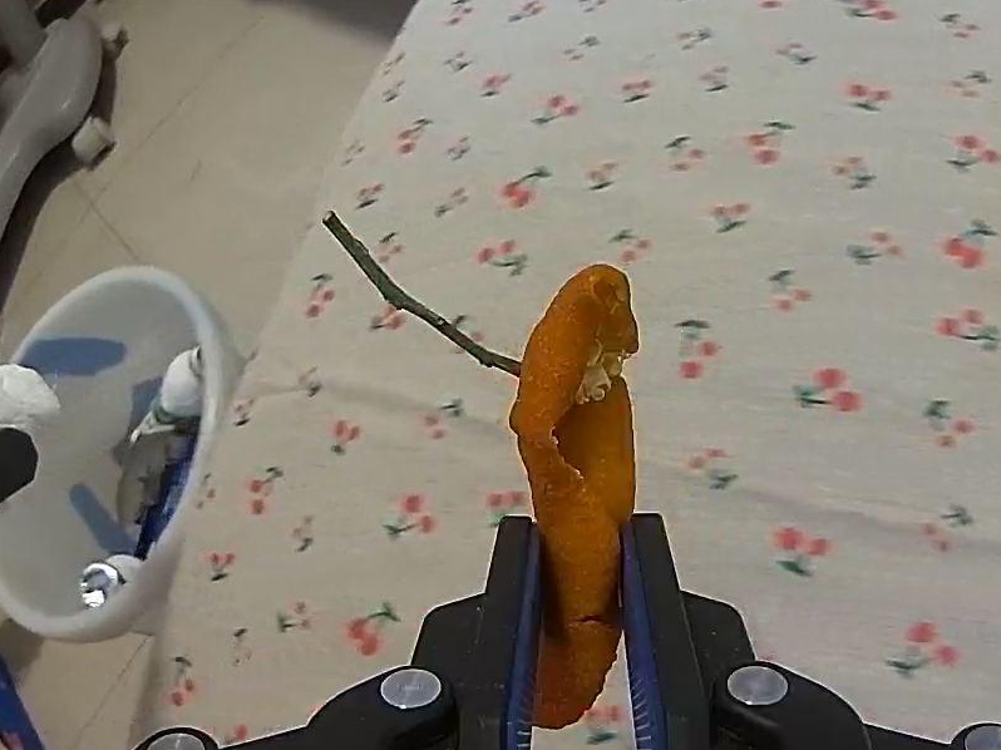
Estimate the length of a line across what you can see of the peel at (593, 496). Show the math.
Real size ≈ 1.6 cm
Opposite edges: (530, 495), (635, 498)
Size in the image = √((635 − 530)² + (498 − 495)²) = 105 px
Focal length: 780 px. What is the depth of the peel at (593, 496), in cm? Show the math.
Depth = focal length × real size / size in the image = 780 × 1.6 / 105 = 11.9 cm
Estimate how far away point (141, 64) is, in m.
1.048
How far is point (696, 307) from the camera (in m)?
0.230
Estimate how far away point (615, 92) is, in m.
0.277
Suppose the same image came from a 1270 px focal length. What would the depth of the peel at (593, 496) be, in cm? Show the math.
Depth = focal length × real size / size in the image = 1270 × 1.6 / 105 = 19.4 cm
